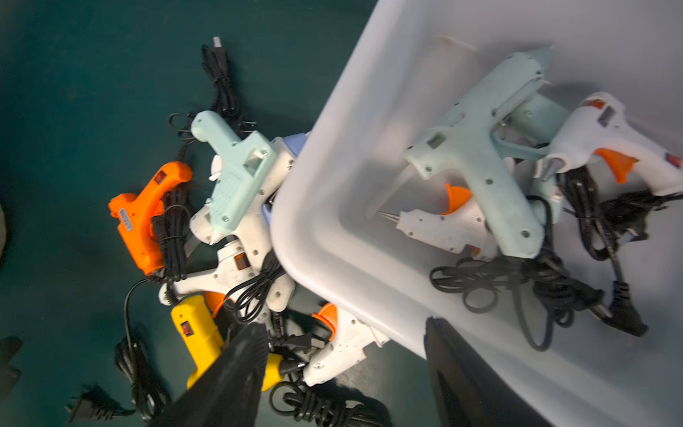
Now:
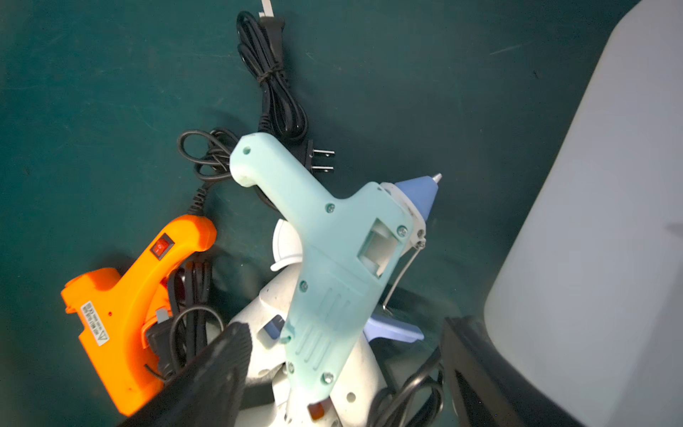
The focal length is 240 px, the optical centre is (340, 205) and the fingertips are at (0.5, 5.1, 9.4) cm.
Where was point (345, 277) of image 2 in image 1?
[236, 175]
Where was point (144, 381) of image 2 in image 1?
[151, 249]
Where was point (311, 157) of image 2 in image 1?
[240, 125]
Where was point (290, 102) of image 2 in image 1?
[227, 94]
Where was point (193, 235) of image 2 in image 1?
[177, 171]
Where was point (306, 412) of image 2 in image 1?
[234, 263]
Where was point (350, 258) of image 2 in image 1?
[239, 166]
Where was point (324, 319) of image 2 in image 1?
[226, 193]
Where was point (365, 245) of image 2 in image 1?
[248, 160]
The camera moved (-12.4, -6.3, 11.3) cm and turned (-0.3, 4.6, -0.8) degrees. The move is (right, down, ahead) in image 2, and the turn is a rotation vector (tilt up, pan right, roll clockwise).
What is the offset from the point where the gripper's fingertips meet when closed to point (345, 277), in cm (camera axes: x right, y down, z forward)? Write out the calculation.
Match in image 1: (236, 175)
Lens distortion: small
Corrected for the turn = (236, 175) rotated by (0.3, -4.6, 0.8) degrees = (213, 171)
Parallax in x = 213 - 345 = -132 px
Pixels from centre = 213 - 340 = -127 px
Depth = (focal length * move right - pixels from centre * move ahead) / parallax = (240 * (-12.4) - (-127) * 11.3) / (-132) = (-2976 - (-1435.1)) / (-132) = -1540.9 / (-132) = 11.7 cm
Right of the camera ~ 0.3 cm
Down from the camera ~ 3.3 cm
From the fingertips = (right, down, depth) - fingertips = (0.3, 3.3, 11.7) - (0.5, 5.1, 9.4) = (-0.2, -1.8, 2.3) cm
Would closing now pinch that exact spot? no
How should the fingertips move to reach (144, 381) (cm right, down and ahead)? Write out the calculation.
Match in image 1: (151, 249)
Lens distortion: small
Corrected for the turn = (151, 249) rotated by (0.3, -4.6, 0.8) degrees = (117, 248)
Parallax in y = 248 - 381 = -133 px
Pixels from centre = 248 - 205 = 43 px
Depth = (focal length * move down - pixels from centre * move ahead) / parallax = (240 * (-6.3) - 43 * 11.3) / (-133) = (-1512 - 485.9) / (-133) = -1997.9 / (-133) = 15.0 cm
Right of the camera ~ -12.3 cm
Down from the camera ~ 10.3 cm
From the fingertips = (right, down, depth) - fingertips = (-12.3, 10.3, 15.0) - (0.5, 5.1, 9.4) = (-12.8, 5.2, 5.6) cm
Would closing now pinch that exact spot? no
